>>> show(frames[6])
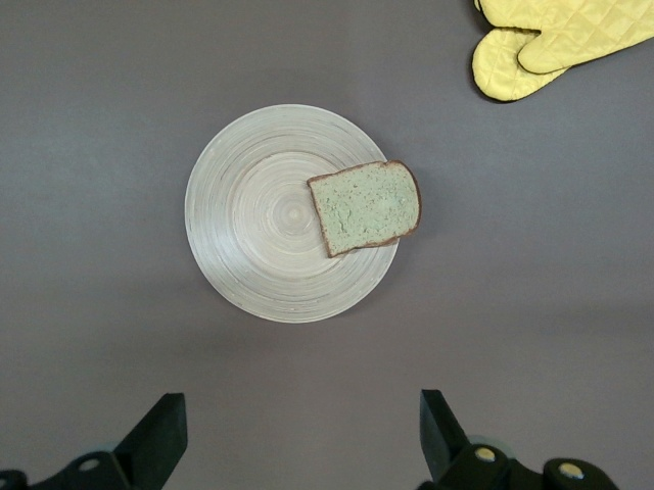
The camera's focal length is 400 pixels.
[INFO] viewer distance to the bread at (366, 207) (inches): 21.0
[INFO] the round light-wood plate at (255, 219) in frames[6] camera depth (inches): 22.9
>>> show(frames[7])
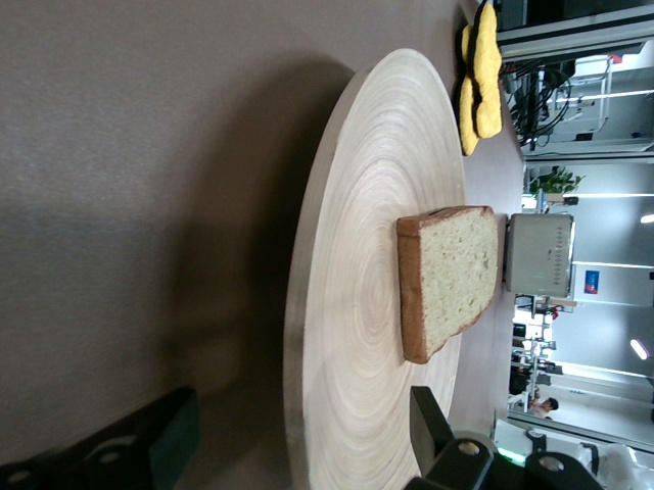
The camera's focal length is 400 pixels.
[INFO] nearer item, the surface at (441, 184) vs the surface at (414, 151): surface at (414, 151)
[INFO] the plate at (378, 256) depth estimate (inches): 10.8
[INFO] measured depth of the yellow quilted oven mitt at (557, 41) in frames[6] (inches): 20.3
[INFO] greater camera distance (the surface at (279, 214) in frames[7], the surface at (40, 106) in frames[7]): surface at (279, 214) in frames[7]
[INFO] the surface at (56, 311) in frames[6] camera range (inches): 24.2
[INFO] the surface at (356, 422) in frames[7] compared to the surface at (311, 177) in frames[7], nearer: surface at (311, 177) in frames[7]
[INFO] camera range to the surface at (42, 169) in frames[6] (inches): 23.2
